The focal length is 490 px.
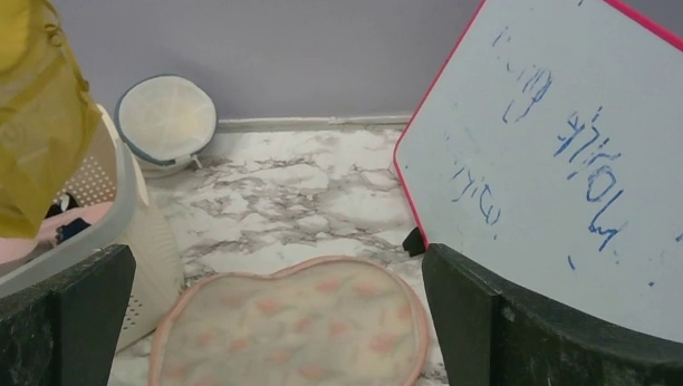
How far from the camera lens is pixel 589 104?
1.315 feet

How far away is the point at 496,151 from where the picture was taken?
49.3 centimetres

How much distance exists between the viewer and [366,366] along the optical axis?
509mm

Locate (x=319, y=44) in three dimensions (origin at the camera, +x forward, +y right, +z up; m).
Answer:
(0.715, -0.034, 0.220)

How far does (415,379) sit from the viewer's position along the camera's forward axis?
48.9 cm

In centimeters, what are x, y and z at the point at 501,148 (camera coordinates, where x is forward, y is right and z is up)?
(48.5, 15.4, 4.3)

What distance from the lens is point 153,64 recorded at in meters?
0.800

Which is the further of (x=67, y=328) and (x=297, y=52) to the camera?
(x=297, y=52)

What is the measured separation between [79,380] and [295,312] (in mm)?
471

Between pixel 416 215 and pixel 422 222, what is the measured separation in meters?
0.016

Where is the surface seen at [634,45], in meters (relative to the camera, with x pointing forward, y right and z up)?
(0.375, 0.215, 0.109)

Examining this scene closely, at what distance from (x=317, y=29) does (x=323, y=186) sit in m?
0.227

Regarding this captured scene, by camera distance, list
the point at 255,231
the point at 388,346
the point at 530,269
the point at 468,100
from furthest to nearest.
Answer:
the point at 255,231
the point at 468,100
the point at 388,346
the point at 530,269

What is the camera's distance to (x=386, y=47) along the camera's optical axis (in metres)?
0.701

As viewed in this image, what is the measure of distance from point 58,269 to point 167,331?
0.593 feet

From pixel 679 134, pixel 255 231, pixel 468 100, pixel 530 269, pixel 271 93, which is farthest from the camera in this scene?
pixel 271 93

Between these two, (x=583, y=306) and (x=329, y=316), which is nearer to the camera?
(x=583, y=306)

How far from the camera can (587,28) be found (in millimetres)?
418

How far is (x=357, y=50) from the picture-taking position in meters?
0.713

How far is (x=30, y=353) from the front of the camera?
86 millimetres

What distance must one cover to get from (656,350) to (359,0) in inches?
25.43

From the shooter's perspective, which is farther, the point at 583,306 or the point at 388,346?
the point at 388,346

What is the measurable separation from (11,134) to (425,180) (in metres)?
0.436
